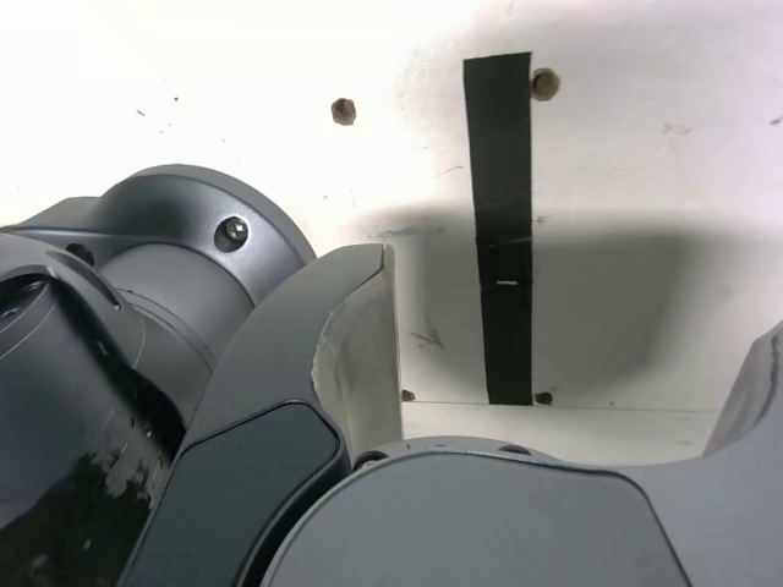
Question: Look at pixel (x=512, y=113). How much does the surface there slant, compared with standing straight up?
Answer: around 90°

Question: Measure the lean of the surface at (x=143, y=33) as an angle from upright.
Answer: around 90°

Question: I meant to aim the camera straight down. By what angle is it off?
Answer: around 37°

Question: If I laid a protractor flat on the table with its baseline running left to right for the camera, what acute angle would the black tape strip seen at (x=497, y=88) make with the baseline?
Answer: around 81°

